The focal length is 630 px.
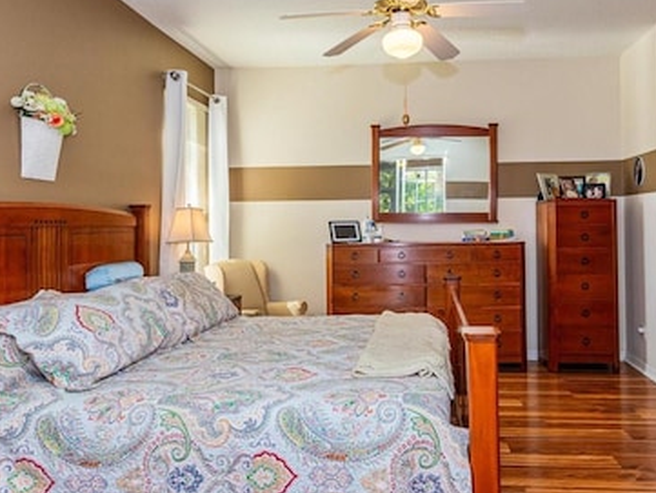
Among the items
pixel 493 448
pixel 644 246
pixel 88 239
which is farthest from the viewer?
pixel 644 246

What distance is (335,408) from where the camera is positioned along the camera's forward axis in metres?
2.01

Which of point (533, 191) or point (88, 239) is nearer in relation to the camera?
point (88, 239)

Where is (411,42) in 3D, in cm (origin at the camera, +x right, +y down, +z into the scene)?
(39, -95, 287)

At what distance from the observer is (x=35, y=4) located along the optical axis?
10.3 feet

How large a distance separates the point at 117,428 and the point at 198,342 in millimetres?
966

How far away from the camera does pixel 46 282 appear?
9.94 ft

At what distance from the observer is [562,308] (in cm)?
498

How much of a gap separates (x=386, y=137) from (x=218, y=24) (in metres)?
1.80

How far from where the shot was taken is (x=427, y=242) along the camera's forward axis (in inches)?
203

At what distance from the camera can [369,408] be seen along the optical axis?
1995mm

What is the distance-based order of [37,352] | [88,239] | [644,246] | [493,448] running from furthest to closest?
[644,246] > [88,239] > [37,352] > [493,448]

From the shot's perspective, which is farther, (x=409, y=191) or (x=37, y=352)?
(x=409, y=191)

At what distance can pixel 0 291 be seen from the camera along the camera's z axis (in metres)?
2.78

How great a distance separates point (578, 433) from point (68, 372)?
274cm

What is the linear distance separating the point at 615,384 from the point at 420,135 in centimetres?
257

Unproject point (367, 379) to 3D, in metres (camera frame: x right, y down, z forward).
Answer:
(0.14, 0.46, 2.18)

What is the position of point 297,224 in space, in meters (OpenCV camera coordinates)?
(-0.27, -0.20, 5.74)

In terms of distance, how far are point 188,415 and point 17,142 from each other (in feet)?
5.63

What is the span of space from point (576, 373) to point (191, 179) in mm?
3451

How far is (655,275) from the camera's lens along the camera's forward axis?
15.0 ft

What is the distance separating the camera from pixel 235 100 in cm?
578
